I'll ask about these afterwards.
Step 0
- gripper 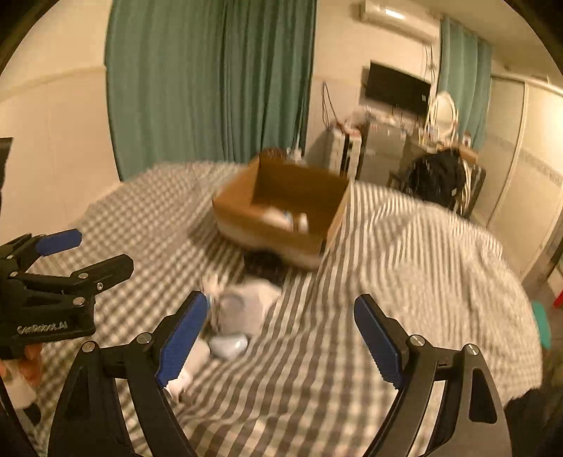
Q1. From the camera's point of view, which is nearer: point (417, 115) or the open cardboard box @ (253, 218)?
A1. open cardboard box @ (253, 218)

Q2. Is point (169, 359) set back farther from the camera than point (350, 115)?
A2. no

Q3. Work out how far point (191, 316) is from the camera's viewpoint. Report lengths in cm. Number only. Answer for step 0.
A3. 8.8

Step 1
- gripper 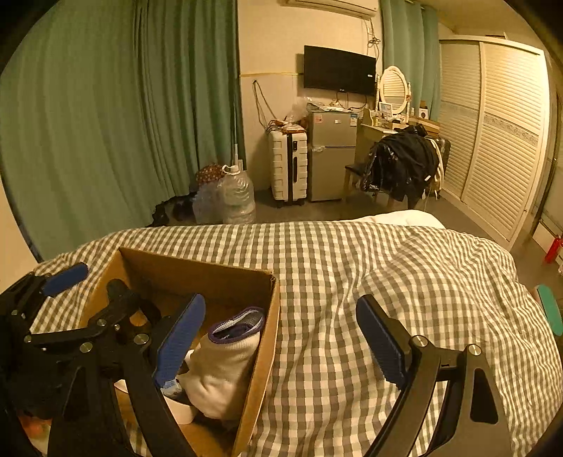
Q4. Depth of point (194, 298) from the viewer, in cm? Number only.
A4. 9.8

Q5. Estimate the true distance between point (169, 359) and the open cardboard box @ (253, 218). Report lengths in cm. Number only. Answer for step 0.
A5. 30.0

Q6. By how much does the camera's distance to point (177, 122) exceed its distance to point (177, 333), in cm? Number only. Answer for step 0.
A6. 115.2

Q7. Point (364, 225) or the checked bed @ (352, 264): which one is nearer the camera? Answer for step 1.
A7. checked bed @ (352, 264)

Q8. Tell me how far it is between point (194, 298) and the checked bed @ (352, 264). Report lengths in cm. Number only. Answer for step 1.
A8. 27.8

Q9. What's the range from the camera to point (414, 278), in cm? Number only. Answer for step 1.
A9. 26.1

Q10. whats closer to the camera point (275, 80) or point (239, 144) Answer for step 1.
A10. point (275, 80)

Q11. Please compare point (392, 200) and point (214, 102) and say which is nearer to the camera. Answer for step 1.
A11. point (392, 200)

